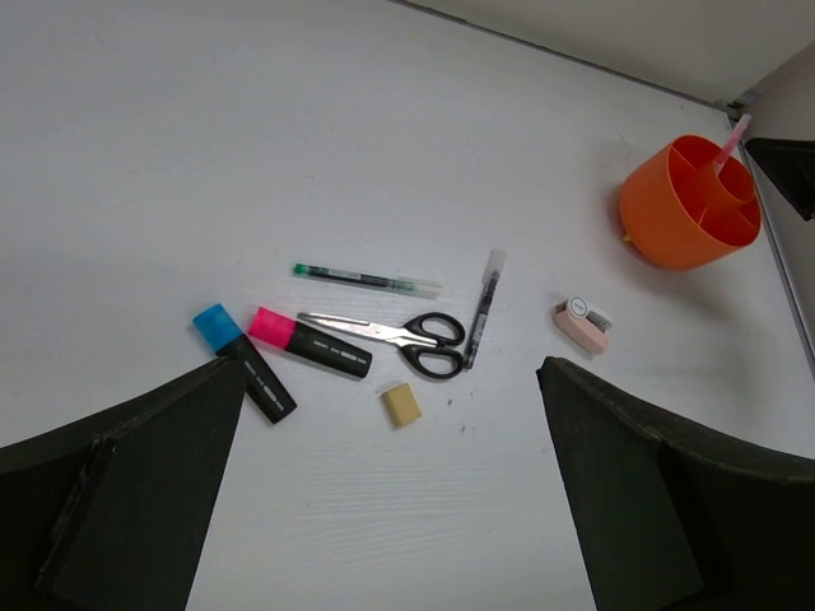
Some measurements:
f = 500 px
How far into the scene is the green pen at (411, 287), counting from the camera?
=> 479mm
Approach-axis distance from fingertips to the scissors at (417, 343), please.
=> 185mm
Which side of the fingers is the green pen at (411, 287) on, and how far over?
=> 7mm right
